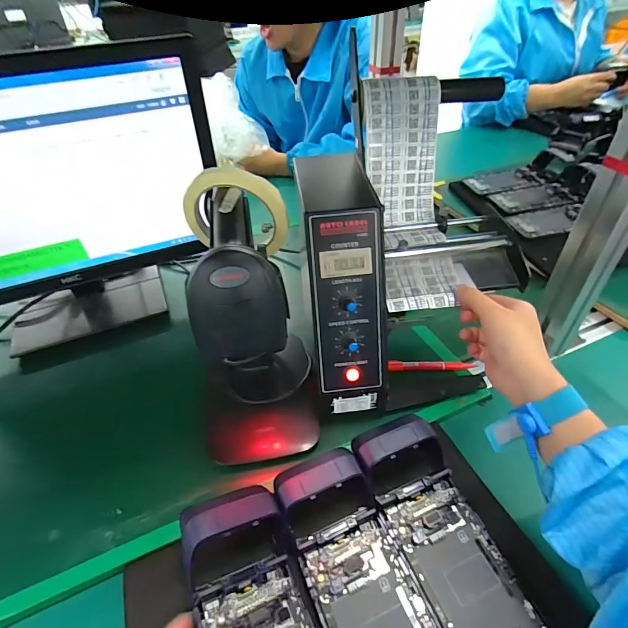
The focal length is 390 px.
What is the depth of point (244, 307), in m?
0.325
